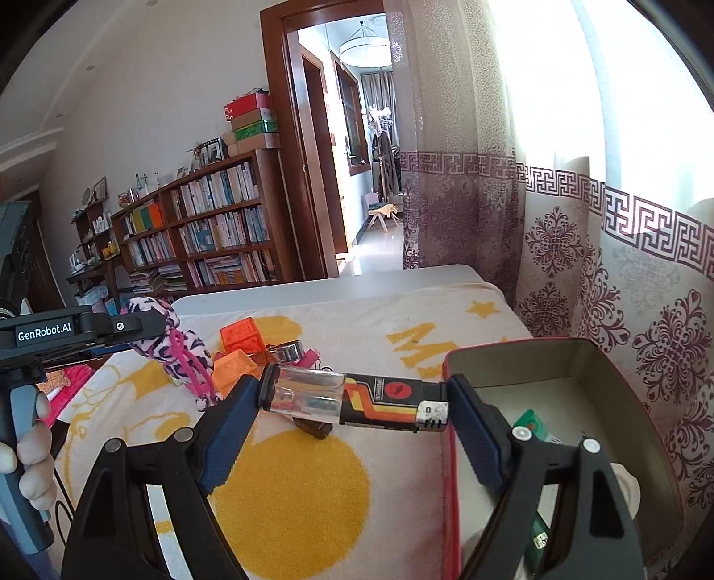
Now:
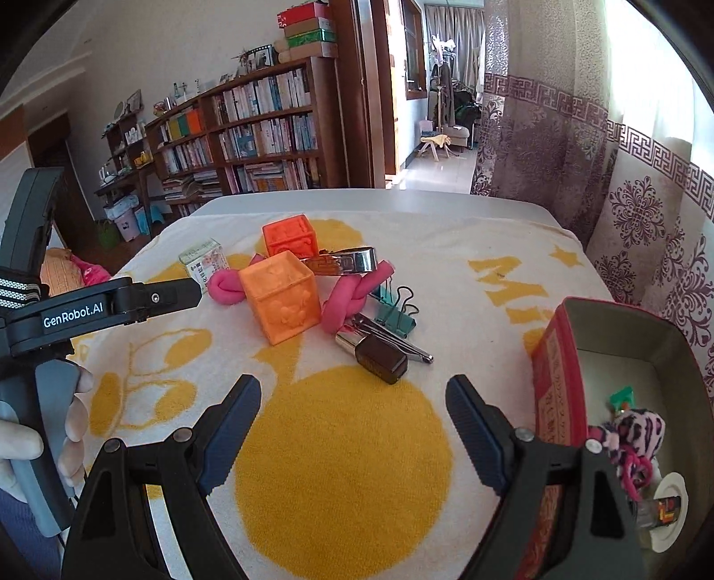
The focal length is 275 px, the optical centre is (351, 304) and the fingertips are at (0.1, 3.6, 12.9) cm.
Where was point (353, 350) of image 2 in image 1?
[292, 417]
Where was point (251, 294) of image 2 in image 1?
[215, 384]
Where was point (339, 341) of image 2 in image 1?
[282, 412]
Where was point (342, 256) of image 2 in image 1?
[278, 350]
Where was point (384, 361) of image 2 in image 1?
[313, 422]
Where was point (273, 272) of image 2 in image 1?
[229, 367]
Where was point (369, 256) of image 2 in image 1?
[296, 348]
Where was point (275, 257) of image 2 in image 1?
[230, 355]
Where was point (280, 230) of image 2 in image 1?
[233, 332]
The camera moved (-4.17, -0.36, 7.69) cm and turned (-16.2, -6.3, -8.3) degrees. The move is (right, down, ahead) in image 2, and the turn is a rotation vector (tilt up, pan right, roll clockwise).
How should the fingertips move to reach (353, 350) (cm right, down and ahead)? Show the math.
In image 1: (292, 417)
Lens distortion: too large to triangulate
Estimated depth: about 20.5 cm
Right of the camera = (x - centre x) * depth / focal length = (353 - 351) * 20.5 / 275 = 0.1 cm
Down from the camera = (y - centre y) * depth / focal length = (350 - 304) * 20.5 / 275 = 3.4 cm
From the fingertips = (right, down, depth) - fingertips = (0.1, 3.4, 20.5) - (0.1, 3.6, 12.9) = (0.0, -0.2, 7.6) cm
Would the fingertips close on that exact spot? no
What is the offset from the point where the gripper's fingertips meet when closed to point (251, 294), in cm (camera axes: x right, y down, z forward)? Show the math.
In image 1: (215, 384)
Lens distortion: too large to triangulate
Estimated depth: about 20.4 cm
Right of the camera: about -7.7 cm
Down from the camera: about -0.8 cm
From the fingertips = (right, down, depth) - fingertips = (-7.7, -0.8, 20.4) - (0.1, 3.6, 12.9) = (-7.8, -4.4, 7.5) cm
Would the fingertips close on that exact spot? no
